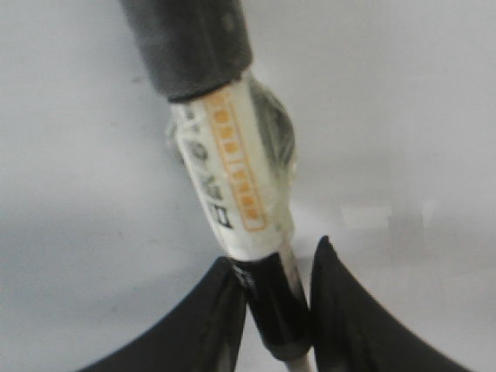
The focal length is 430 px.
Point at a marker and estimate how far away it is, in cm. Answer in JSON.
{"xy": [233, 128], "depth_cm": 8.2}
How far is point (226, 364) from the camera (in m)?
0.09
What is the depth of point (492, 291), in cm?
16.6
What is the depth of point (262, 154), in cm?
8.7
